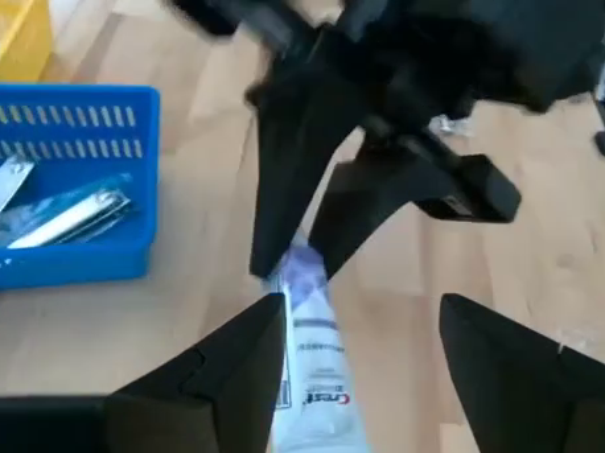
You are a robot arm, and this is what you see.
Query: If the blue basket at x=83, y=127 stays put, does the small white tube at x=319, y=436 need a nudge closer to the camera or farther from the camera to meet it? Answer in JSON.
Result: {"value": "farther"}
Query: In the photo, is the blue basket at x=83, y=127 further right or further left than the small white tube at x=319, y=436? Answer in JSON.
Result: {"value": "left"}
Query: Which way in the image, up or down, should the robot move the blue basket at x=83, y=127 to put it at the small white tube at x=319, y=436? Answer in JSON.
Result: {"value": "down"}
